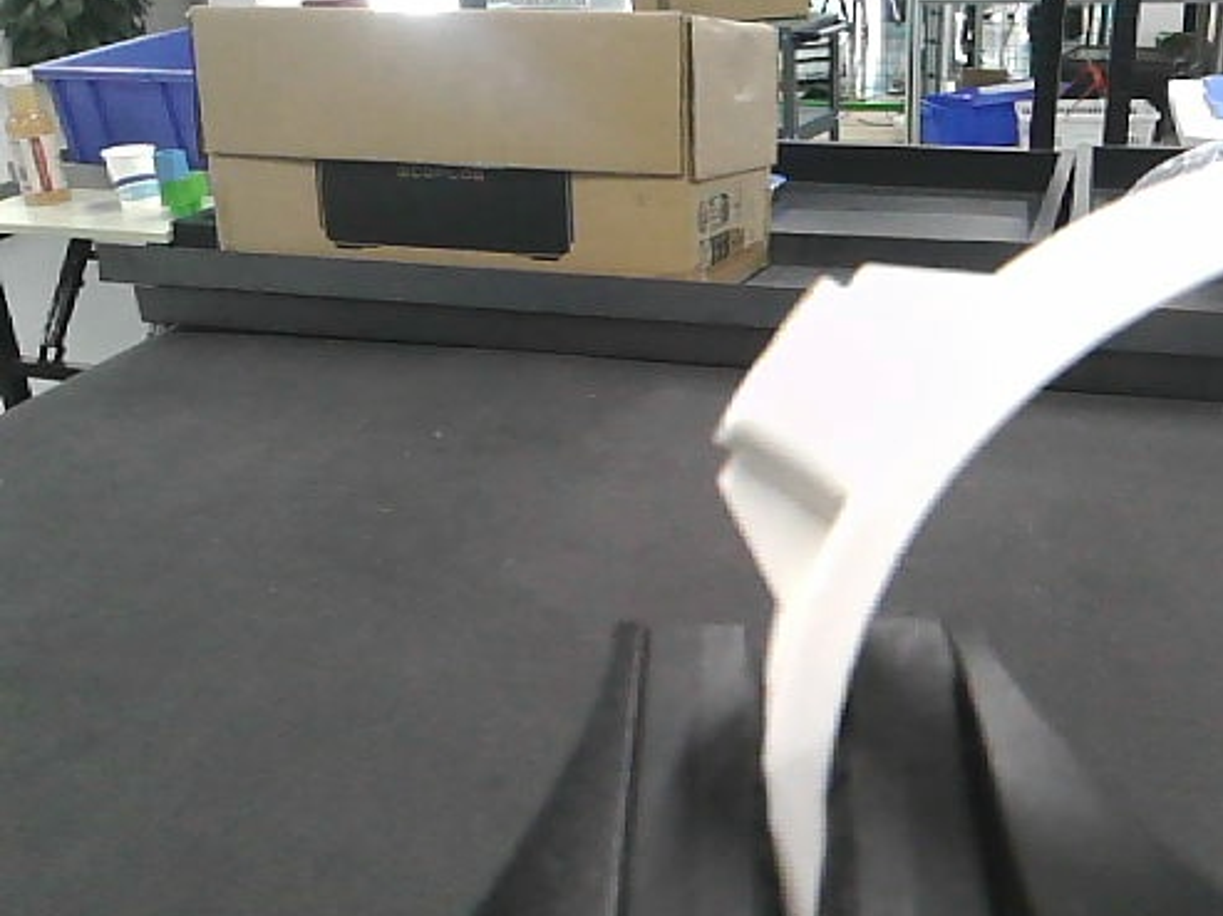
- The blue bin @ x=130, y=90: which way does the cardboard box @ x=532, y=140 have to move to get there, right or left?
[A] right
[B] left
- B
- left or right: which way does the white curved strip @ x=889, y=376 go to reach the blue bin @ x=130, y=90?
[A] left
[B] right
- A
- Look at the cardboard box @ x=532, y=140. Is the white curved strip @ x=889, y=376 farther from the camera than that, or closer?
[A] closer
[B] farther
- A
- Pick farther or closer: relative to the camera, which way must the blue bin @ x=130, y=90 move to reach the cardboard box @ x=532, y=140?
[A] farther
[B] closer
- B
